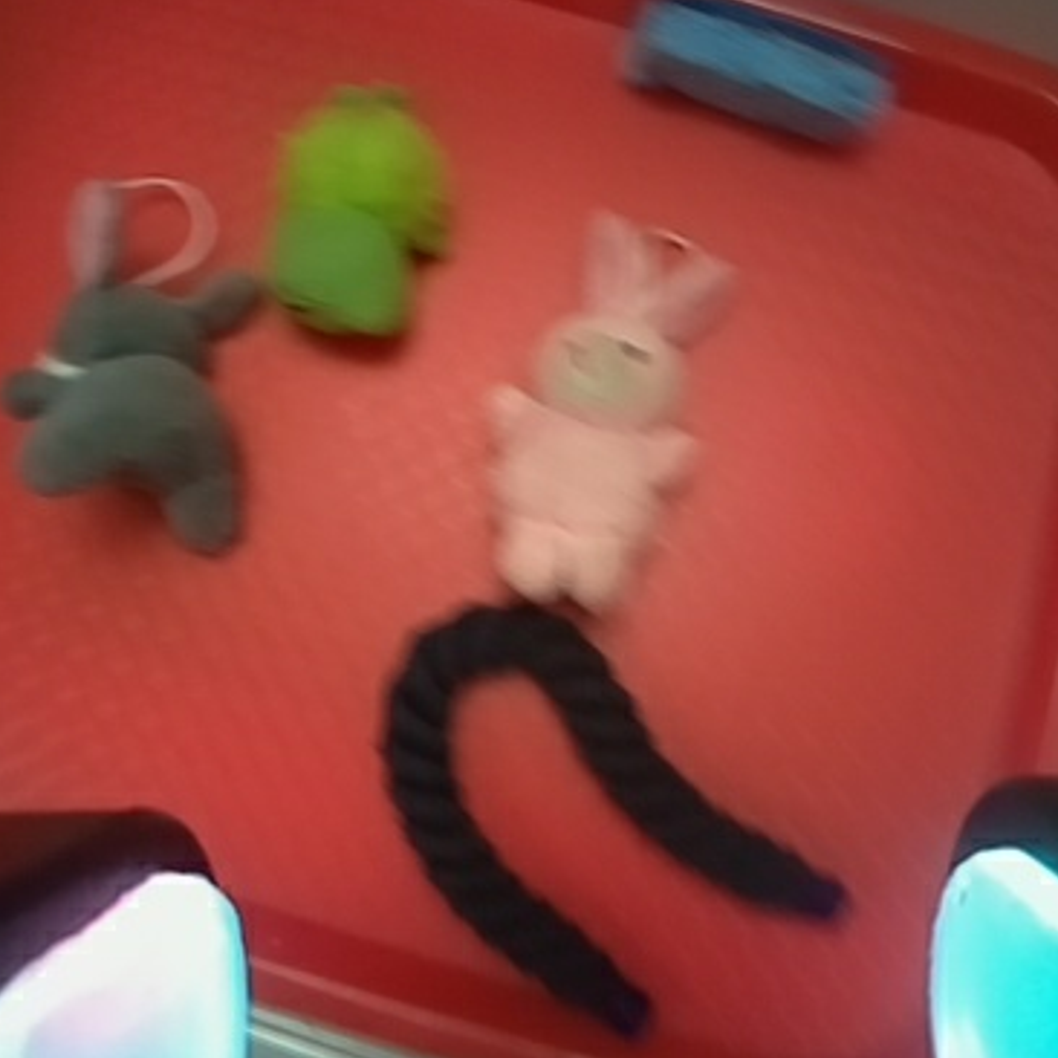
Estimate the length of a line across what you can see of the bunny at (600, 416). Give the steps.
Real size ≈ 4.5 cm
Endpoints: (535, 379), (690, 468)
Size in pixels = √((690 - 535)² + (468 - 379)²) = 179 px
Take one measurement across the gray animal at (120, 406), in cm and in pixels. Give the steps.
Real size ≈ 5.2 cm
Endpoints: (0, 396), (225, 415)
Size in pixels = √((225 - 0)² + (415 - 396)²) = 226 px
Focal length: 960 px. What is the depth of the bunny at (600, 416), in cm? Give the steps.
Distance = focal length · real size / size in pixels = 960 · 4.5 / 179 = 24.1 cm
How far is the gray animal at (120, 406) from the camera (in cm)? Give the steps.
Distance = focal length · real size / size in pixels = 960 · 5.2 / 226 = 22.1 cm
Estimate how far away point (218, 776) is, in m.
0.250
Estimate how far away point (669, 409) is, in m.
0.240
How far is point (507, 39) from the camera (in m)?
0.281
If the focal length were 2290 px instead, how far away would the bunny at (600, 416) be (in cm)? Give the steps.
Distance = focal length · real size / size in pixels = 2290 · 4.5 / 179 = 57.6 cm
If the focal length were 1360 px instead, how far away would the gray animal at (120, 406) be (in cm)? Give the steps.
Distance = focal length · real size / size in pixels = 1360 · 5.2 / 226 = 31.3 cm
